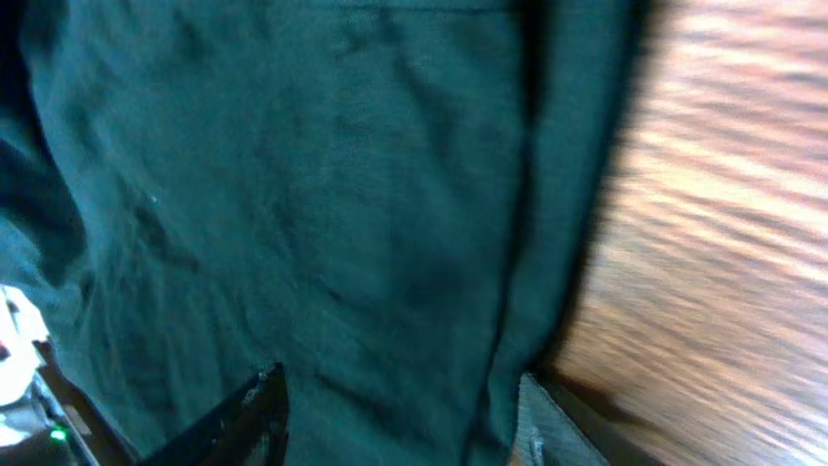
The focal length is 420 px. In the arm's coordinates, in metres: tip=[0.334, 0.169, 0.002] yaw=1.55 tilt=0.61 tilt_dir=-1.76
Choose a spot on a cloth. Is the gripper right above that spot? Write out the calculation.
Cloth: at (300, 172)
Spot straight below the gripper: (436, 360)
Error right in the picture ≈ -0.047 m
Error up in the picture ≈ 0.041 m
Picture right, in the arm's axes = (cos(yaw), sin(yaw)) = (cos(1.55), sin(1.55)) = (0.021, 1.000)
Picture up, in the arm's axes = (-sin(yaw), cos(yaw)) = (-1.000, 0.021)
Move = error right × picture right + error up × picture up = -0.047 × (0.021, 1.000) + 0.041 × (-1.000, 0.021) = (-0.042, -0.046) m
New position = tip + move = (0.334, 0.169) + (-0.042, -0.046) = (0.292, 0.123) m
Distance to move = √((-0.042)² + (-0.046)²) = 0.062 m
Lined up (within 0.02 m)? 0.062 ≥ 0.02, so no
